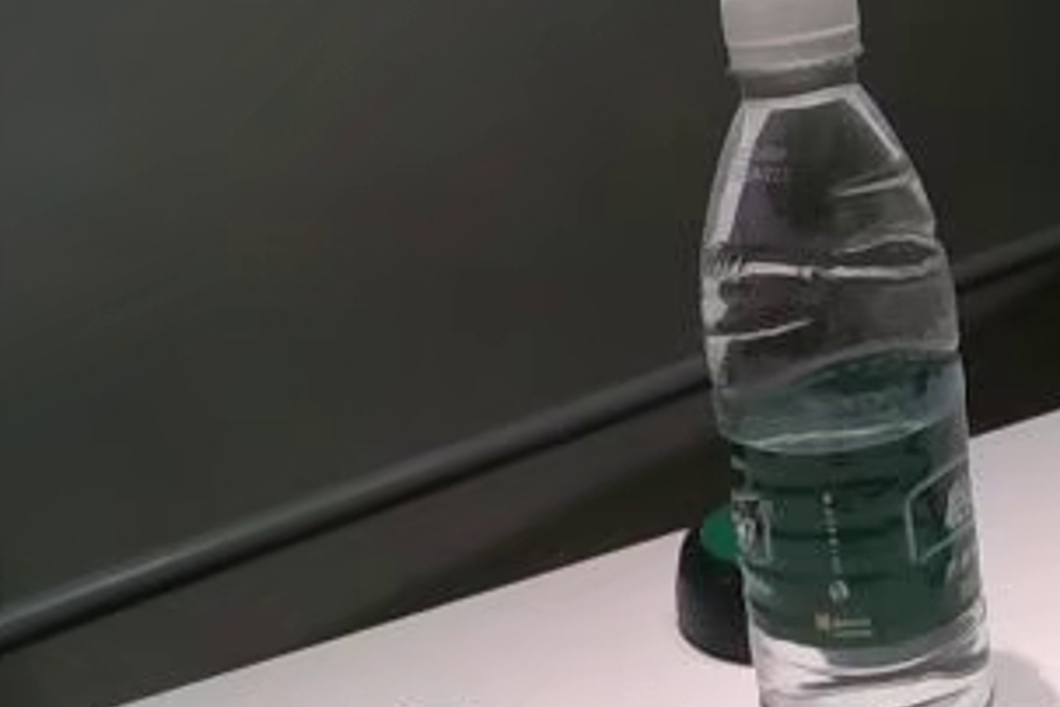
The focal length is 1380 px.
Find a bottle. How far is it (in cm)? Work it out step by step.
Location: (827, 292)
Endpoints: (726, 434), (962, 410)
Apparent size = √((962 − 726)² + (434 − 410)²) = 237 px
Actual size ≈ 5.8 cm
Depth = focal length × actual size ÷ apparent size = 1380 × 5.8 ÷ 237 = 33.8 cm
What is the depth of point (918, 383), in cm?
32.6
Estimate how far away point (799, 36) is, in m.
0.315
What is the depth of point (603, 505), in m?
1.093
